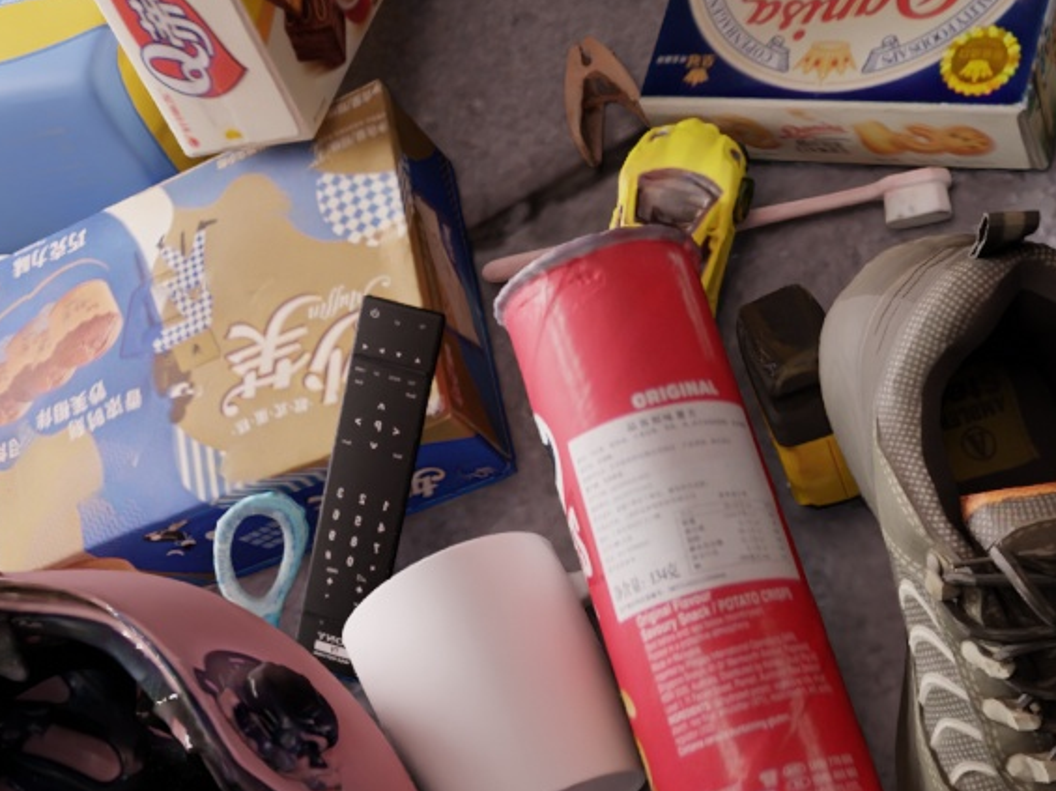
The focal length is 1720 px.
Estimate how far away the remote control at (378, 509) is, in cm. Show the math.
Opposite edges: (405, 305), (327, 668)
Physical size parallel to the image plane ~ 13.3 cm
Size in pixels = sqrt((405 - 327)**2 + (668 - 305)**2) = 371 px
Distance = focal length * physical size / size in pixels = 1720 * 13.3 / 371 = 61.7 cm
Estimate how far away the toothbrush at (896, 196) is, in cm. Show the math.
Opposite edges: (488, 282), (950, 190)
Physical size parallel to the image plane ~ 17.8 cm
Size in pixels = sqrt((950 - 488)**2 + (282 - 190)**2) = 471 px
Distance = focal length * physical size / size in pixels = 1720 * 17.8 / 471 = 65.0 cm
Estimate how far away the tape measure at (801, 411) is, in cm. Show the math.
Opposite edges: (774, 290), (814, 508)
Physical size parallel to the image plane ~ 7.4 cm
Size in pixels = sqrt((814 - 774)**2 + (508 - 290)**2) = 222 px
Distance = focal length * physical size / size in pixels = 1720 * 7.4 / 222 = 57.3 cm
